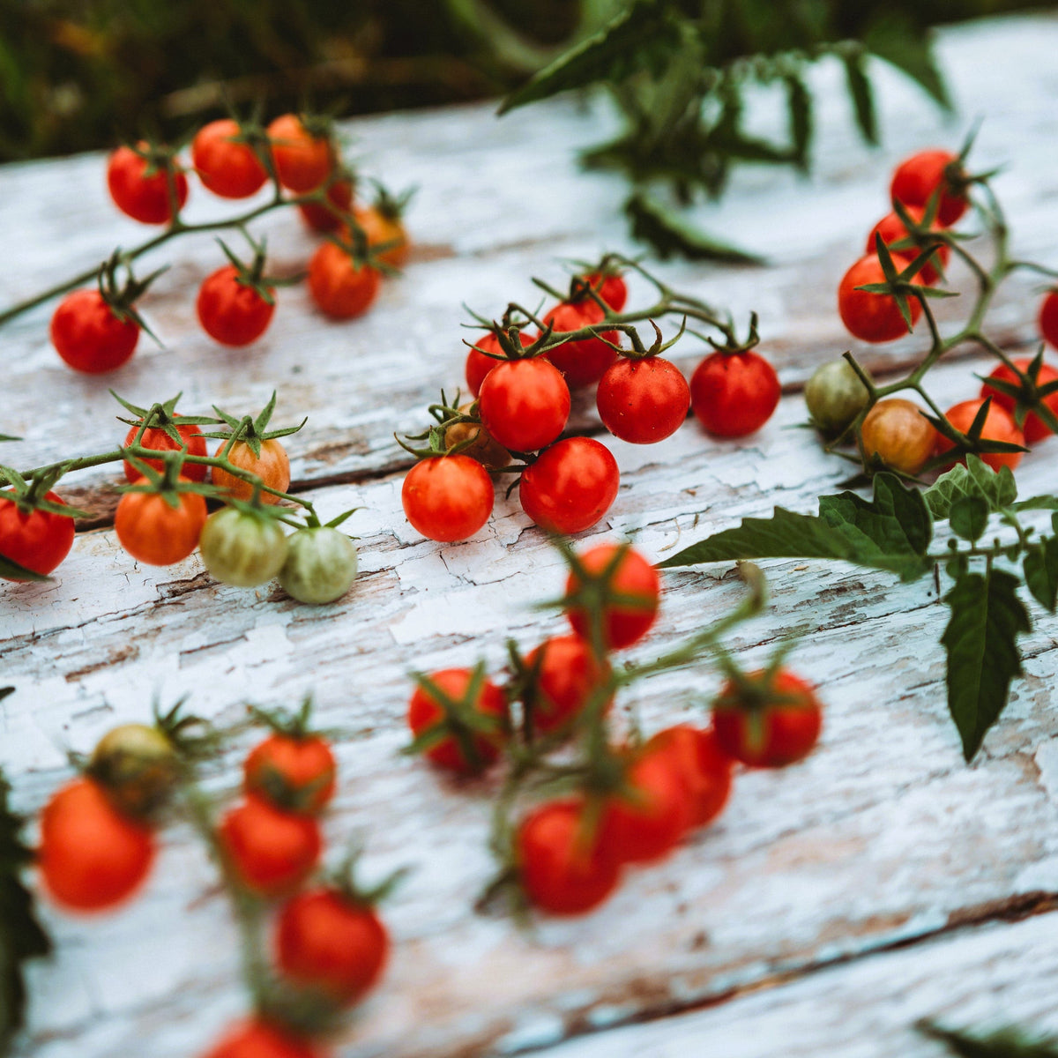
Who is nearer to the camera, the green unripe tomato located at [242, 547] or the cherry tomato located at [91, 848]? the cherry tomato
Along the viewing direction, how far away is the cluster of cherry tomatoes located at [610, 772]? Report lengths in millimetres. 272 millimeters
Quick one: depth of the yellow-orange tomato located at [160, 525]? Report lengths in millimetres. 322 millimeters
